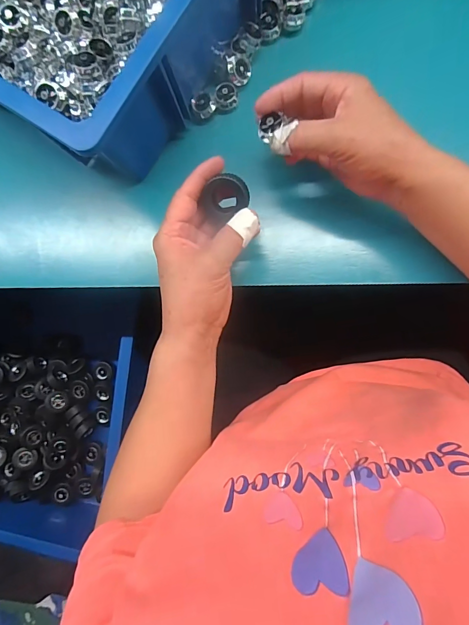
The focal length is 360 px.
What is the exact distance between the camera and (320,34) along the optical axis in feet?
1.688

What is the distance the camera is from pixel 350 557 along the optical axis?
0.556ft

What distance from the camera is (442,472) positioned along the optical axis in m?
0.199

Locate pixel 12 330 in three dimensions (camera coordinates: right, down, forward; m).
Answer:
(-0.372, 0.030, 0.600)

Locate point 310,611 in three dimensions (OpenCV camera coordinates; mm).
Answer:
(32, 128, 154)

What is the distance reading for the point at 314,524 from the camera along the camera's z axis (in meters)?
0.188

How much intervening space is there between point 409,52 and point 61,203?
1.628ft

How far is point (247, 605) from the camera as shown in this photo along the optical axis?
16.3 centimetres

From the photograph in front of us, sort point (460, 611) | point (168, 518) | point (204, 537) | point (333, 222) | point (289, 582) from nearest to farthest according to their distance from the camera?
point (460, 611) < point (289, 582) < point (204, 537) < point (168, 518) < point (333, 222)

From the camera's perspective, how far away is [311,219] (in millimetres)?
383

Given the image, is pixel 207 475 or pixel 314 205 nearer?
pixel 207 475

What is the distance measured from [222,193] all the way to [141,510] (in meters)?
0.269

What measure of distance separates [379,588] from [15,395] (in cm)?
61.4

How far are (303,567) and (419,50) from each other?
1.987ft

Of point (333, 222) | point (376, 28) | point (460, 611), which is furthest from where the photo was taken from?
point (376, 28)

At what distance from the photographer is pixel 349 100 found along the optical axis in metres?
0.271

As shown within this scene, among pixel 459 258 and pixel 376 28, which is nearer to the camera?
pixel 459 258

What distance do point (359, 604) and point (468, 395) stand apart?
36.5 centimetres

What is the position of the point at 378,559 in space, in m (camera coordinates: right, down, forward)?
(0.067, 0.114, 0.166)

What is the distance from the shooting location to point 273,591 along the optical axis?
165 mm

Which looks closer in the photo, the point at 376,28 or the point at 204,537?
the point at 204,537

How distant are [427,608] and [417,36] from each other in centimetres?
60.8

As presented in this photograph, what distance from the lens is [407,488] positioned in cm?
19.6
